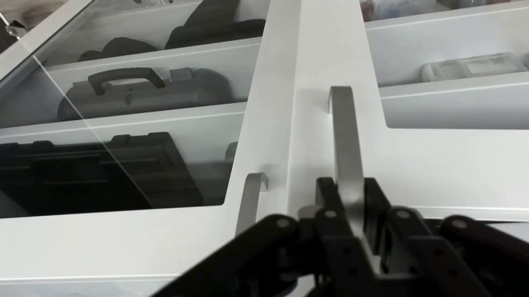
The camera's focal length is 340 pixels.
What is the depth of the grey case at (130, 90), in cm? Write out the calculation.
Actual size ≈ 32.4 cm
Edges: (67, 97), (227, 80)
Size in pixels = √((227 - 67)² + (97 - 80)²) = 161 px
Distance = focal length × actual size / size in pixels = 340 × 32.4 / 161 = 68.4 cm
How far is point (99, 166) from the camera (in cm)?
51.3
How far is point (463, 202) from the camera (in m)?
0.18
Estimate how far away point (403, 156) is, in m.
0.20
